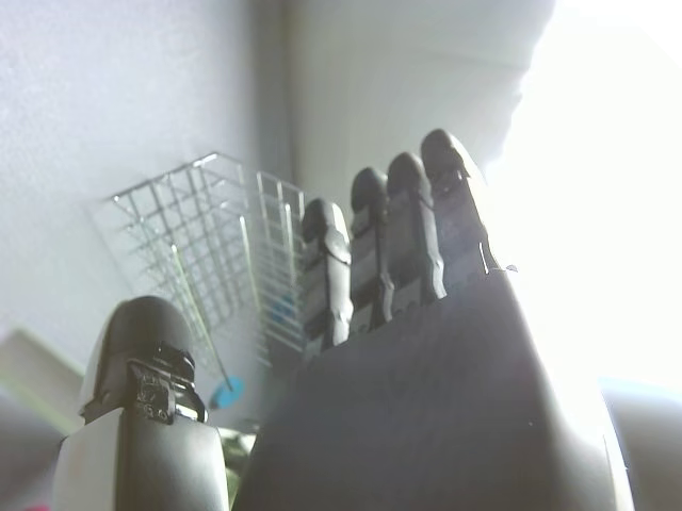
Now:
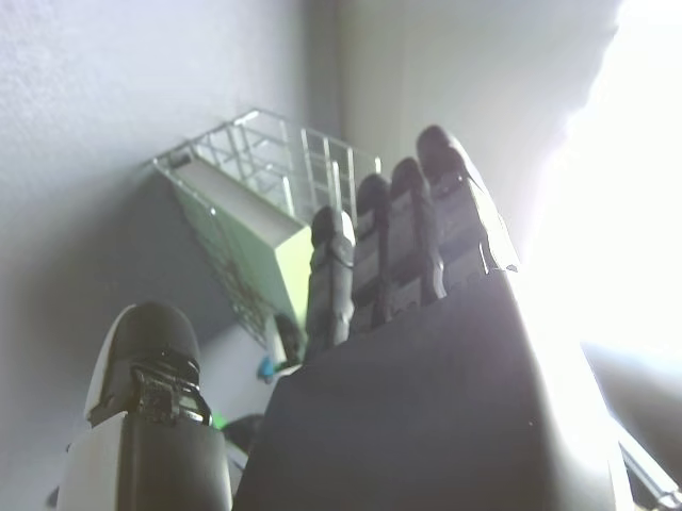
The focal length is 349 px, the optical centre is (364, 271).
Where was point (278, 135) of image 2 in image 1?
[235, 177]
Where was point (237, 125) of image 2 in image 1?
[196, 166]
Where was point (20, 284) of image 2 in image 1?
out of view
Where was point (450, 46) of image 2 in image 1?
[391, 103]
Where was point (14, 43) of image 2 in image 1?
out of view
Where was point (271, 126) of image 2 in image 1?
[228, 168]
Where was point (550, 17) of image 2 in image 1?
[474, 84]
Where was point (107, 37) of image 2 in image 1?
[67, 92]
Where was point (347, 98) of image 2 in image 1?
[301, 142]
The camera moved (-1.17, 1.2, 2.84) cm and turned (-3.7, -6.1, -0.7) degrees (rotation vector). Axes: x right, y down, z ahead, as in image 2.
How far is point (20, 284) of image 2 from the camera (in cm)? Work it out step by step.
Same point in image 1: out of view, so can't triangulate
Depth ≈ 28.3 cm
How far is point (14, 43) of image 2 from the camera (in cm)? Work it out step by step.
Same point in image 1: out of view, so can't triangulate
Depth ≈ 21.2 cm
